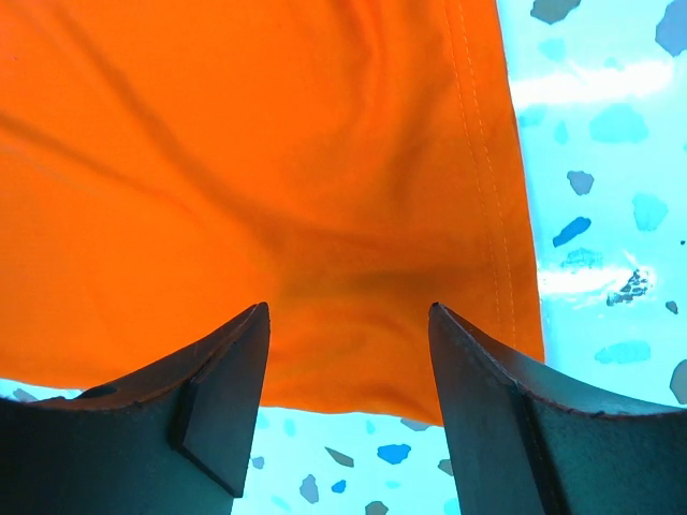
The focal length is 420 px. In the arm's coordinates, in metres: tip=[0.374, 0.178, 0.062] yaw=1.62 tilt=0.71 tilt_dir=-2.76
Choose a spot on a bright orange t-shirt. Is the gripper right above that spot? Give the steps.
Bright orange t-shirt: pixel (210, 158)
Spot straight below the gripper: (379, 280)
Gap right in the picture ≈ -0.081 m
Gap up in the picture ≈ 0.056 m
Picture right, in the arm's axes = (cos(yaw), sin(yaw)) = (cos(1.62), sin(1.62)) = (-0.049, 0.999)
Picture up, in the arm's axes = (-sin(yaw), cos(yaw)) = (-0.999, -0.049)
Move = gap right × picture right + gap up × picture up = -0.081 × (-0.049, 0.999) + 0.056 × (-0.999, -0.049) = (-0.052, -0.084) m
Target = tip + move = (0.374, 0.178) + (-0.052, -0.084) = (0.322, 0.094) m
Distance to move = √((-0.052)² + (-0.084)²) = 0.099 m
Lined up (within 0.02 m)? 0.099 ≥ 0.02, so no
